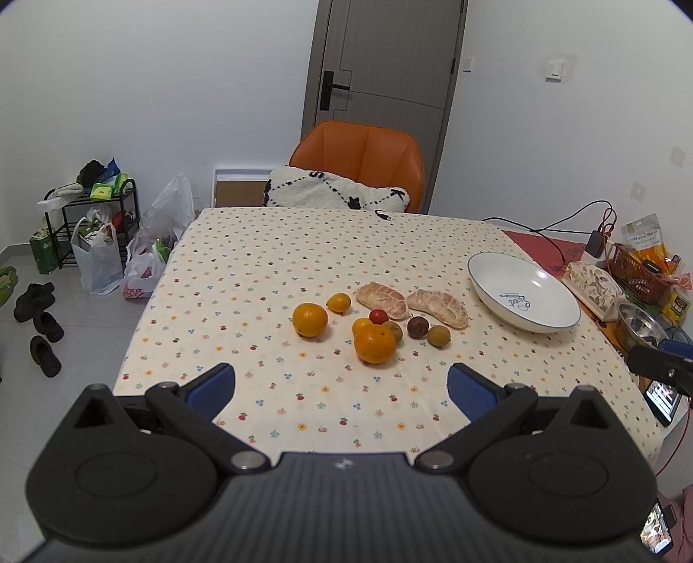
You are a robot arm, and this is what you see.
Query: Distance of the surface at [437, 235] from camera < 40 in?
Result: yes
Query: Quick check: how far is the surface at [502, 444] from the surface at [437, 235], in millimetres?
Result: Looks like 623 mm.
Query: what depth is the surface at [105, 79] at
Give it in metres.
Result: About 1.144 m from the camera.
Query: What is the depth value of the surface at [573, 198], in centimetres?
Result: The surface at [573, 198] sits about 93.7 cm away.
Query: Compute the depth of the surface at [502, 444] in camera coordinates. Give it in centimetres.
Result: I'd say 6.0 cm.
